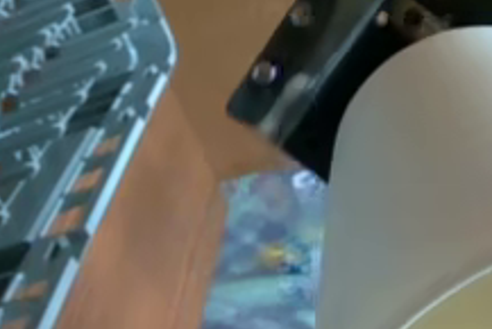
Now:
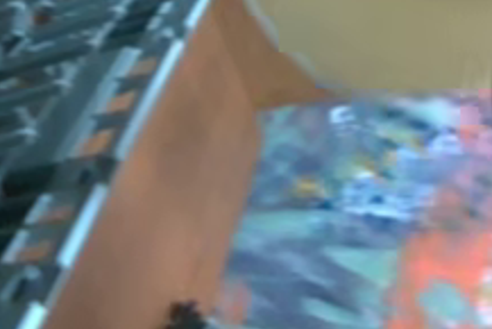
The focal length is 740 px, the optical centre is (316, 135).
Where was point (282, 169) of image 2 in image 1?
[249, 237]
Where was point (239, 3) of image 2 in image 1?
[198, 80]
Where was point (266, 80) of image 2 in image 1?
[228, 152]
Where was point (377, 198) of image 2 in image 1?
hidden
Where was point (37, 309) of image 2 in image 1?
out of view
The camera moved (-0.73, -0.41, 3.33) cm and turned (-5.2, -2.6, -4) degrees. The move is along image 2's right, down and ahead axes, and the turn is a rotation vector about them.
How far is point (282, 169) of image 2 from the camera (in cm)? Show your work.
Match in image 1: (249, 237)
Lens distortion: small
Without the rotation = (249, 237) rotated by (5.2, 2.6, 4) degrees = (279, 165)
Disparity in y = 165 - 169 = -4 px, too small to triangulate
Depth by eye ≈ 108.8 cm
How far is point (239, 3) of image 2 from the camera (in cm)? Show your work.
Match in image 1: (198, 80)
Lens distortion: small
Without the rotation = (198, 80) rotated by (5.2, 2.6, 4) degrees = (238, 5)
Disparity in y = 5 - 3 = 2 px, too small to triangulate
Depth by eye ≈ 94.5 cm
